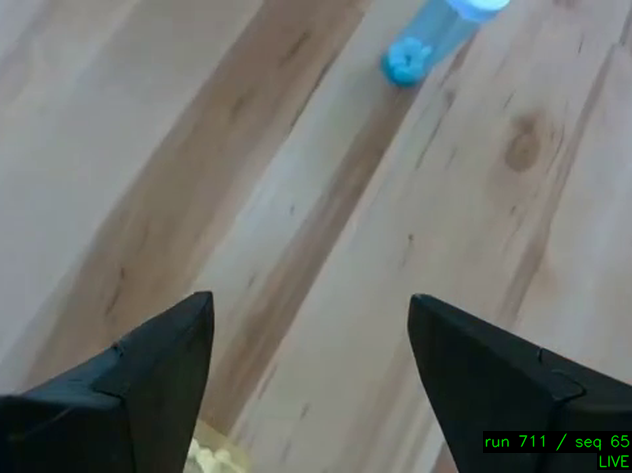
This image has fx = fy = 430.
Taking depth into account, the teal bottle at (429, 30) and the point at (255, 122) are 82 mm apart.
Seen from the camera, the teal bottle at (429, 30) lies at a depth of 181 mm.
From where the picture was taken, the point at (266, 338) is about 174 mm away.
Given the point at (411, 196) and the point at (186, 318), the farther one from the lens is the point at (411, 196).
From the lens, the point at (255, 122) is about 187 mm away.
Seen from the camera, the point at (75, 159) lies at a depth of 161 mm.
